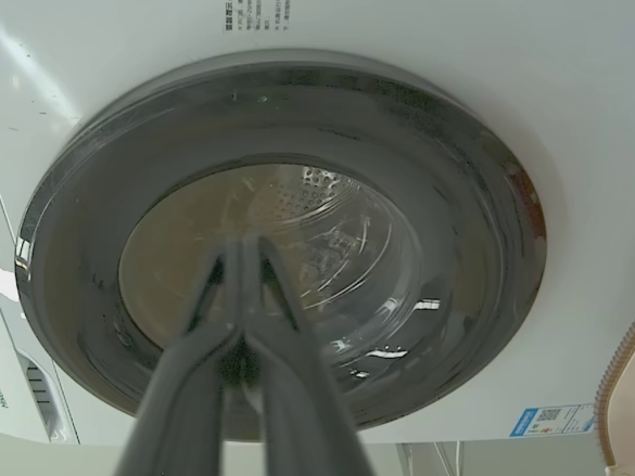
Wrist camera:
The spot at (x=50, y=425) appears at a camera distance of 65.9 cm.
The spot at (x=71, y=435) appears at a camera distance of 66.6 cm.
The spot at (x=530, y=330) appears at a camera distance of 64.2 cm.
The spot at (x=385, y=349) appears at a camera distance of 62.8 cm.
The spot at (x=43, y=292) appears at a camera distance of 46.2 cm.
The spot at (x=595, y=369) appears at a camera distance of 70.8 cm.
